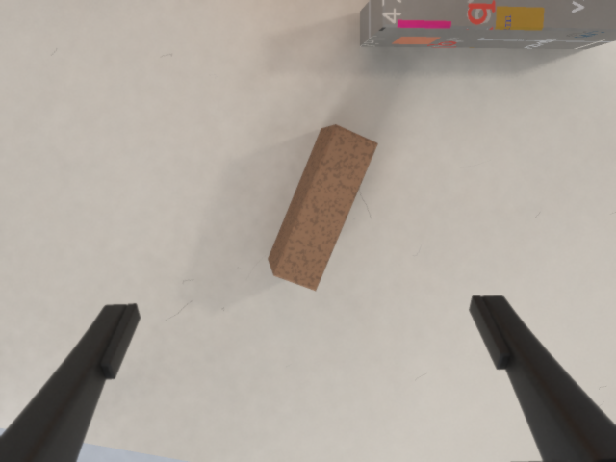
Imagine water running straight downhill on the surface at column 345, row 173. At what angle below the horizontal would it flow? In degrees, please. 0 degrees.
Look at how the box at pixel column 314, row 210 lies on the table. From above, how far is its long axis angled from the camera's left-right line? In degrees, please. 67 degrees.
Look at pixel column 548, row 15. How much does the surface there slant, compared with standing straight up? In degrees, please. 90 degrees.
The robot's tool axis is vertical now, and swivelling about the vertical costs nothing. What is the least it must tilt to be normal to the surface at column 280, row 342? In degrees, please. 0 degrees.
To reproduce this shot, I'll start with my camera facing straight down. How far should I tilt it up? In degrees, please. 13 degrees.
